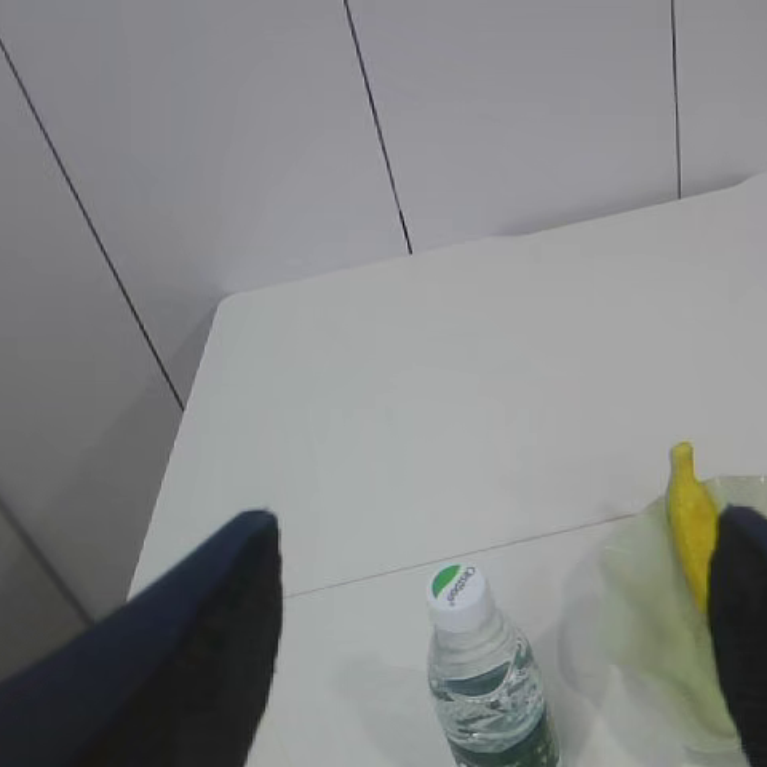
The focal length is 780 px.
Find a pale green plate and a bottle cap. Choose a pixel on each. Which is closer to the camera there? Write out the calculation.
Pale green plate: pixel (654, 627), depth ~ 53.8 cm
Bottle cap: pixel (462, 606), depth ~ 37.9 cm
Compare the depths: 37.9 < 53.8
Closer to the camera: bottle cap
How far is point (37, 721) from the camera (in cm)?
6.9
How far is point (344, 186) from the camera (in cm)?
106.0
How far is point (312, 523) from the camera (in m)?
0.708
